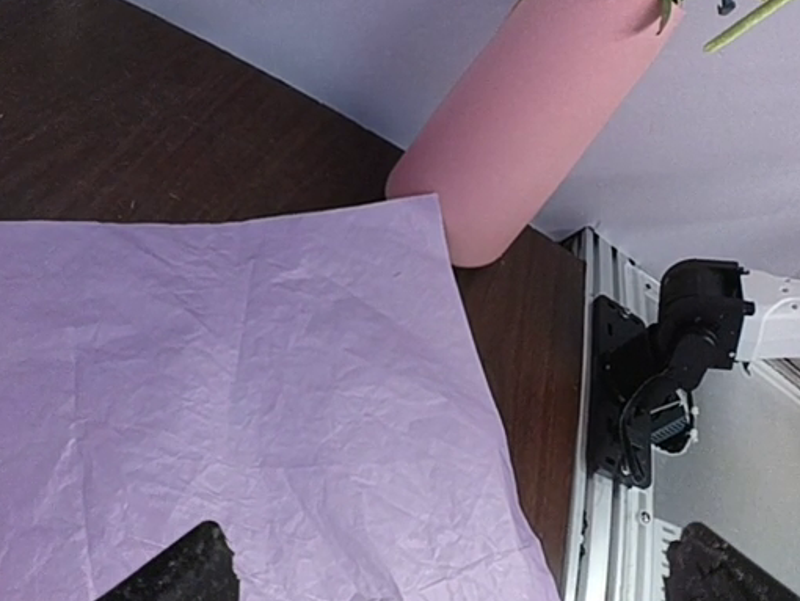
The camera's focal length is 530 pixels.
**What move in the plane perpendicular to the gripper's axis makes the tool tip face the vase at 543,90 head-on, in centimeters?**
5.9 cm to the right, 7.0 cm up

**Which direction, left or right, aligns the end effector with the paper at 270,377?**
left

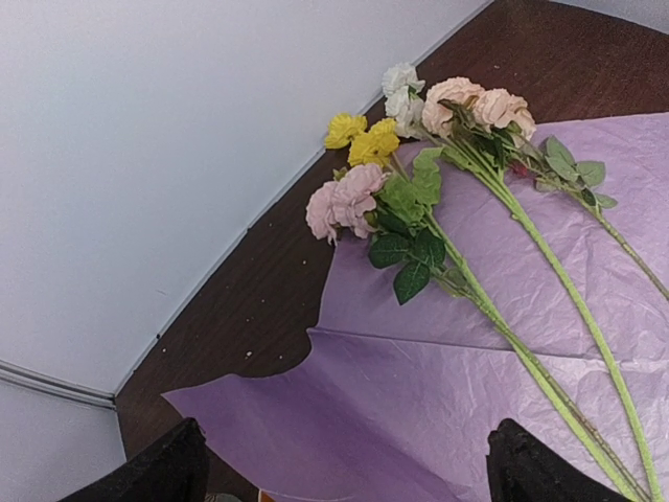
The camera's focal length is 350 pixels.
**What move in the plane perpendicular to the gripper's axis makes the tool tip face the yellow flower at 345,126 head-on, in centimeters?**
0.4 cm to the left, 6.4 cm up

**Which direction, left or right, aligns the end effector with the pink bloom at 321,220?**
left

